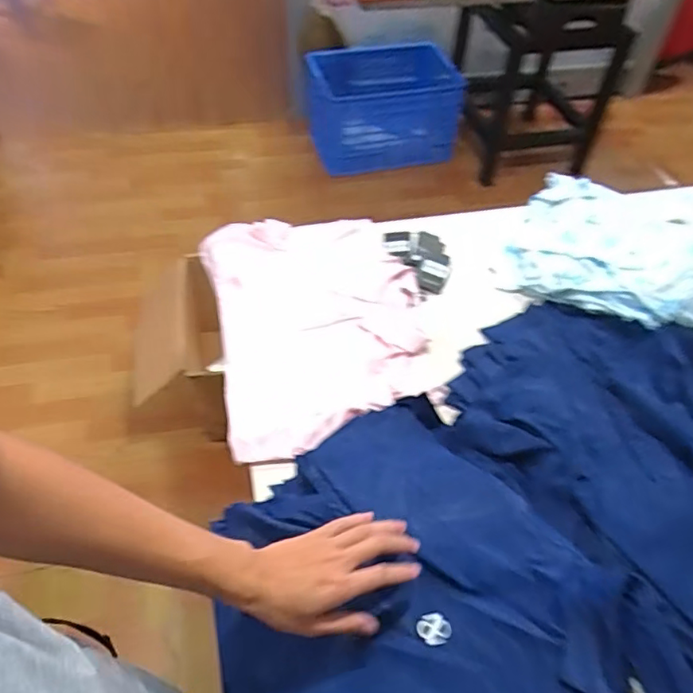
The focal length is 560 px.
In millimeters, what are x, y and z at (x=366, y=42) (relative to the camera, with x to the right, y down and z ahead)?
(75, -1138, 2106)

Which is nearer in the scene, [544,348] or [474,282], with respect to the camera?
[544,348]

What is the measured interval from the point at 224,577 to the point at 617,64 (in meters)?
2.328

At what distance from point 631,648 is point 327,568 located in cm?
26.3

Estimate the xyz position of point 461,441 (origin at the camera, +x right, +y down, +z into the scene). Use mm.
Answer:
(161, 132, 782)

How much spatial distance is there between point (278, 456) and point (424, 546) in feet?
0.801

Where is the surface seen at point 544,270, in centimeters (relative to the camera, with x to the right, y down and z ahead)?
(33.8, -13.0, 95.6)

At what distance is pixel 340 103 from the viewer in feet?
7.544

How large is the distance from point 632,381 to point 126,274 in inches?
67.56

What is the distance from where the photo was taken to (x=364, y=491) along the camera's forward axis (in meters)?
0.649

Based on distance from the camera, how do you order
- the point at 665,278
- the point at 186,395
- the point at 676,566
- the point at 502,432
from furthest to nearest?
the point at 186,395
the point at 665,278
the point at 502,432
the point at 676,566

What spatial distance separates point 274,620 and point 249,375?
0.410 meters

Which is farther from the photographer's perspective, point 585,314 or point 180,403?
point 180,403

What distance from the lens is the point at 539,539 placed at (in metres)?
0.580

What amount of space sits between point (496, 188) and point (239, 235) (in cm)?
158.7

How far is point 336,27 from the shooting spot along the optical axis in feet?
6.704

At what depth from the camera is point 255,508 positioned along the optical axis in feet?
2.092

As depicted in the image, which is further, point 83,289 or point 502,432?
point 83,289

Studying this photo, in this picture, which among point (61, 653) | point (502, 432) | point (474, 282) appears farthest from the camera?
point (474, 282)

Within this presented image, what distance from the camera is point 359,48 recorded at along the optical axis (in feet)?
7.064

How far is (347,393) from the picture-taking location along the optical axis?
80.3cm

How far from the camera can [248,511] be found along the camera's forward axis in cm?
63.6

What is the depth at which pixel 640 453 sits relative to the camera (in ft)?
2.422
